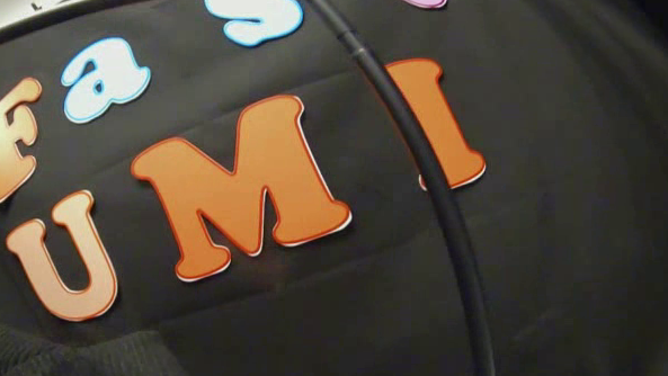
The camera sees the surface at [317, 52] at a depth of 79cm.
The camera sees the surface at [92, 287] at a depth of 66cm.
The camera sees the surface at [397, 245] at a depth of 73cm.
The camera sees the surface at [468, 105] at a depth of 81cm.
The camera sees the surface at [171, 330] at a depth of 66cm.
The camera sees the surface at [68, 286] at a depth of 66cm.
